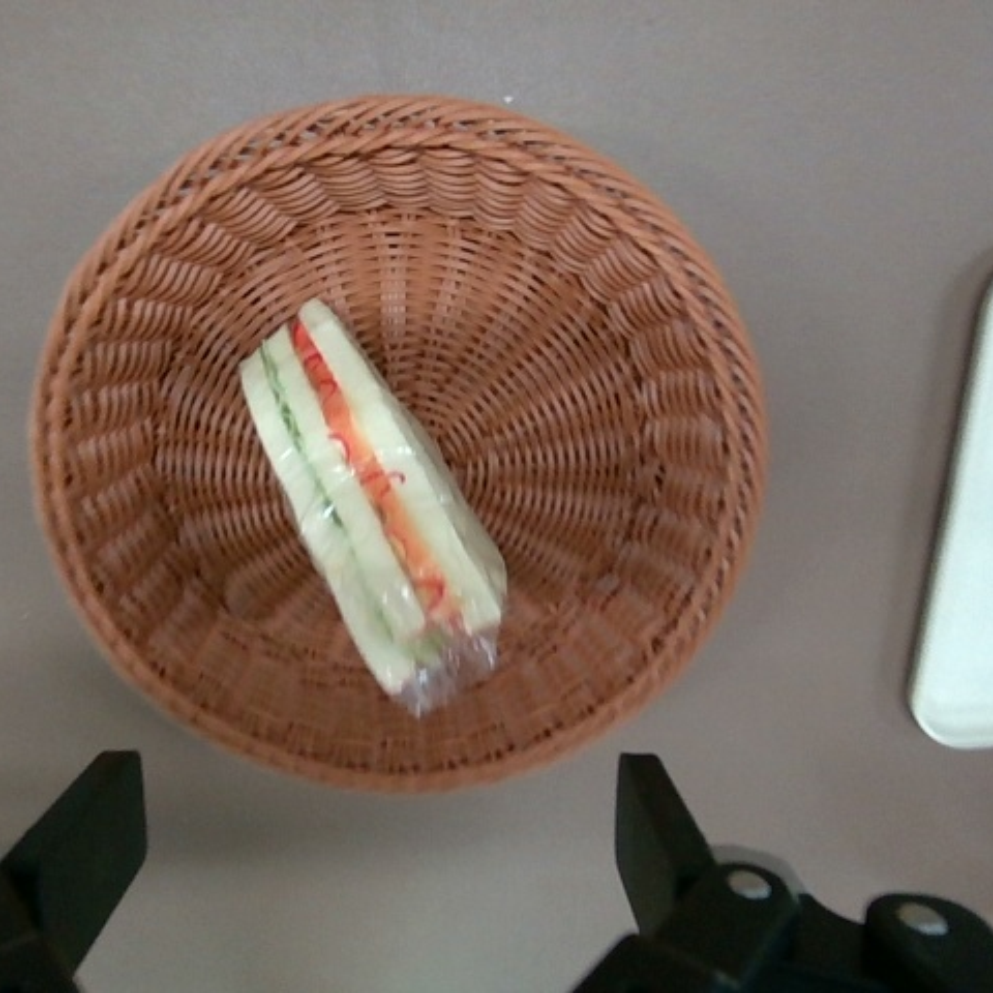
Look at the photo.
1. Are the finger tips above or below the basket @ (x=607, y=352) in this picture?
Below.
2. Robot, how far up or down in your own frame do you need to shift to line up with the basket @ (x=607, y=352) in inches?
Up by 3.4 in.
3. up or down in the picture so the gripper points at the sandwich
Up.
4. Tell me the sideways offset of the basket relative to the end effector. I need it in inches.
Right by 3.3 in.
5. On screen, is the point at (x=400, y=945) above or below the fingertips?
Below.
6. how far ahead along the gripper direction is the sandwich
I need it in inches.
5.0 in.
